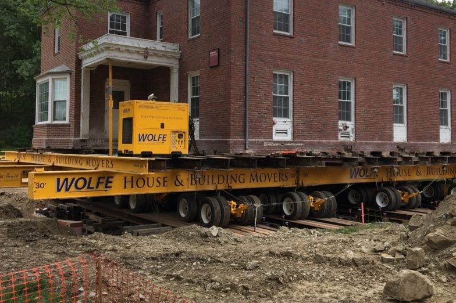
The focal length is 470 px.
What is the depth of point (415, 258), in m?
6.94
